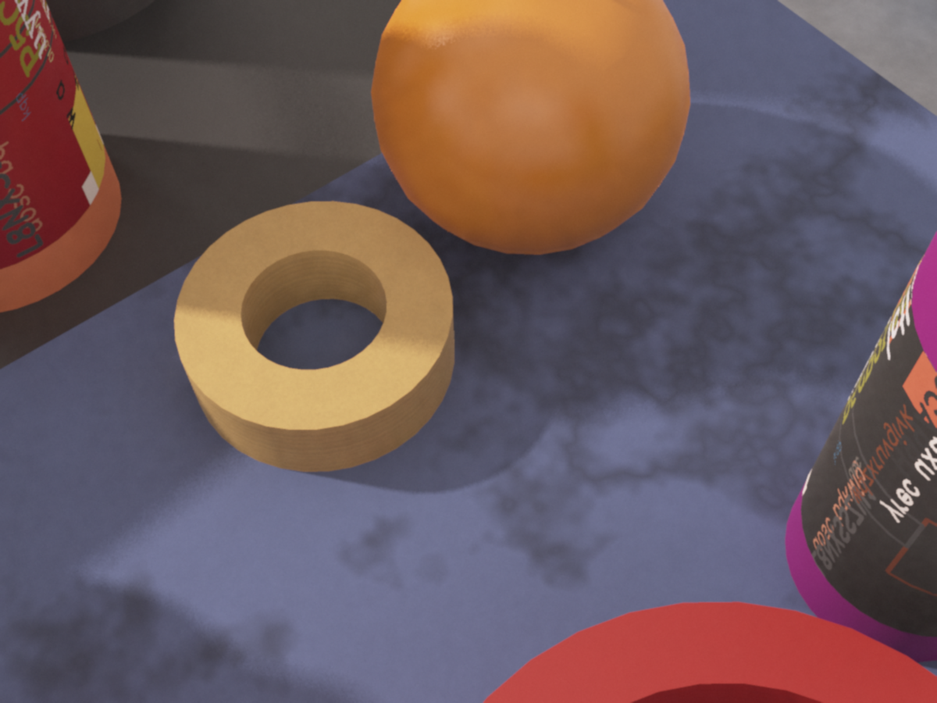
From where the picture was taken, point (184, 299) is about 25.3 cm away.
Looking at point (573, 223) and point (193, 106), the one further back is point (193, 106).
Point (364, 370) is at a depth of 24.2 cm.
Along the camera's viewing axis, point (193, 369) is 24.3 cm out.
Along the camera's viewing axis, point (286, 572) is 23.8 cm out.
Along the camera's viewing axis, point (606, 649) is 18.0 cm out.
